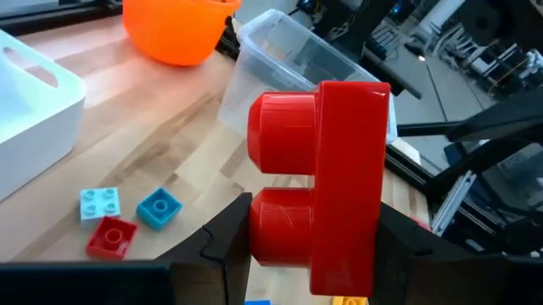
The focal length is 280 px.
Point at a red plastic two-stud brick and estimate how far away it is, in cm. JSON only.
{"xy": [112, 237], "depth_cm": 25.2}
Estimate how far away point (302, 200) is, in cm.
8.5
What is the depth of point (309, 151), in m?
0.08
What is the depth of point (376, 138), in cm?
7.3
